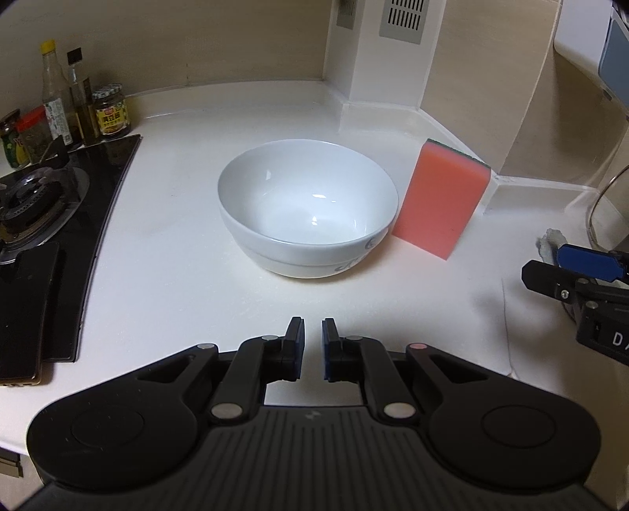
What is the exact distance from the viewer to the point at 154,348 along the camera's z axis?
0.200m

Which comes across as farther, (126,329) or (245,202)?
(245,202)

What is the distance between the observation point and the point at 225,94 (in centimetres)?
48.8

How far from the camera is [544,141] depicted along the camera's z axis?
30.5cm

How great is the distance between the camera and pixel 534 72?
0.742ft

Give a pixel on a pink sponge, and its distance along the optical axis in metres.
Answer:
(440, 196), 0.259 metres

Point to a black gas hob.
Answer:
[51,204]

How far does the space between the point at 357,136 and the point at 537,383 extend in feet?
1.475

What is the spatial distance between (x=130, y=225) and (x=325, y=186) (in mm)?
222

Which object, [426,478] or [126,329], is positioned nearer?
[426,478]

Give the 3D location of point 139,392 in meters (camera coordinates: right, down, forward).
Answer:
(-0.045, 0.034, 0.060)

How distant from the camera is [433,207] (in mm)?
271

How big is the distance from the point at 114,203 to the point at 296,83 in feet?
1.351

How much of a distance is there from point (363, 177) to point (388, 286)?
11.0 centimetres

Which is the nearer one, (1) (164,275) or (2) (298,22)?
(1) (164,275)

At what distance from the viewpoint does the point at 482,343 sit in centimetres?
23.7

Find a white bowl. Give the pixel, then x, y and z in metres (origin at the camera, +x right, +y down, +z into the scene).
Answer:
[307, 212], at (-0.009, -0.051, 0.309)

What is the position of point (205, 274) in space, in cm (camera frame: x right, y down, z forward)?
(-9.9, 1.2, 25.3)

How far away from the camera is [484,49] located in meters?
0.287

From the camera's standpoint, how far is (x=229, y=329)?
0.730 ft

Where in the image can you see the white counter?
[177,283]
